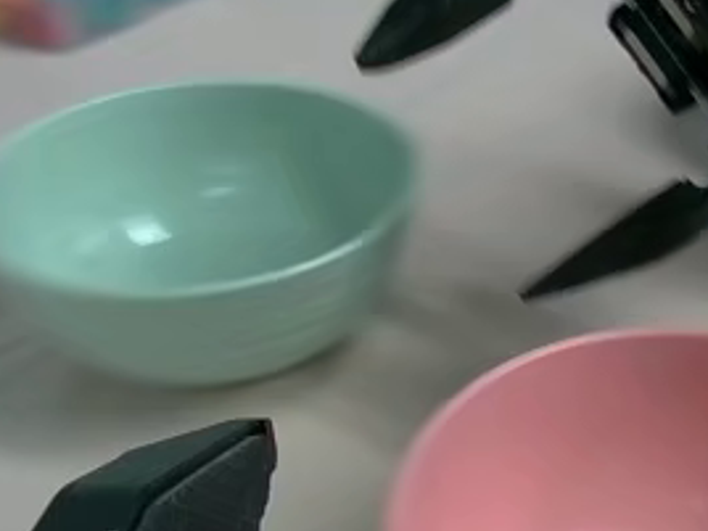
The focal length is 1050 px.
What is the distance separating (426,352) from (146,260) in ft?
0.349

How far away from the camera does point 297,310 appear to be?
0.296m

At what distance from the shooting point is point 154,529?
76 mm

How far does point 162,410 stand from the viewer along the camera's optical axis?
1.061ft

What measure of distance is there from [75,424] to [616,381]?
0.532 feet

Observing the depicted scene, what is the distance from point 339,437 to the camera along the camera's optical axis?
11.93 inches

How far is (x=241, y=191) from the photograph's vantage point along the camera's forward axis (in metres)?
0.392

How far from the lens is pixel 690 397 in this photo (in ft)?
0.843

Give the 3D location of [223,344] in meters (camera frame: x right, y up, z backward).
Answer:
(-0.035, -0.023, -0.302)

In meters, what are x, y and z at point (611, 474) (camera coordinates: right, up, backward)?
(0.066, -0.053, -0.259)

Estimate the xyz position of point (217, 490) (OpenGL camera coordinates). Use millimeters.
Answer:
(-11, -19, -88)

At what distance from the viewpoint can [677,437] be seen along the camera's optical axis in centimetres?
26.0

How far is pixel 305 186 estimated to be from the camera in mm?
382

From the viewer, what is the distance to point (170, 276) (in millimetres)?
375
